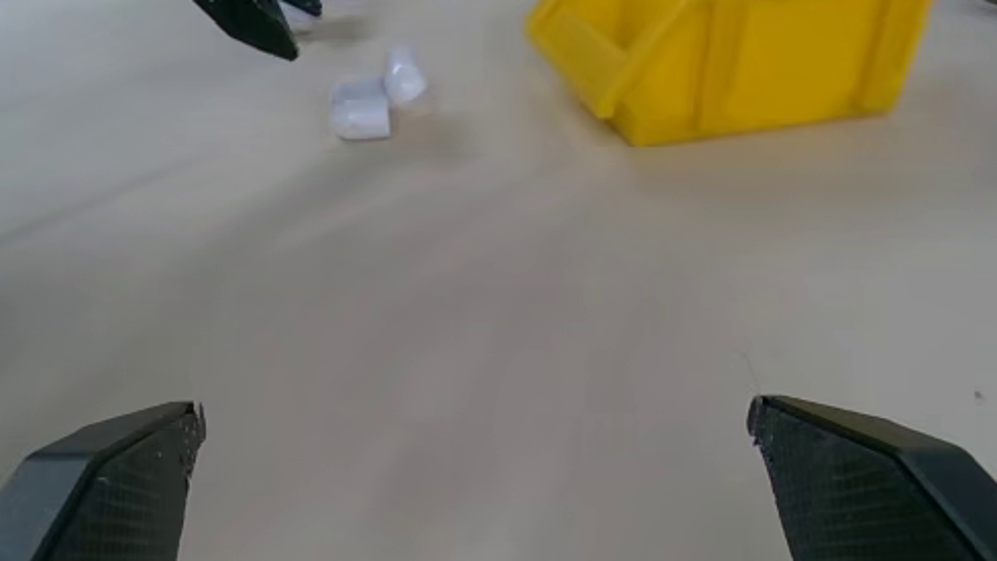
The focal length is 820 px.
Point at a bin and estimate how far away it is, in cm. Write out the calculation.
Location: (739, 15)
Edge pixels: (534, 44), (933, 3)
Span in the image = sqrt((933 - 534)^2 + (44 - 3)^2) = 401 px
True span: about 19.0 cm
Distance = focal length * true span / span in the image = 820 * 19.0 / 401 = 38.9 cm
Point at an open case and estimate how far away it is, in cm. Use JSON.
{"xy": [374, 96], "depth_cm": 42.4}
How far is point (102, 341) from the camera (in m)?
0.300
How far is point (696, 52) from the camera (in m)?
0.365
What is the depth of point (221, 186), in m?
0.386
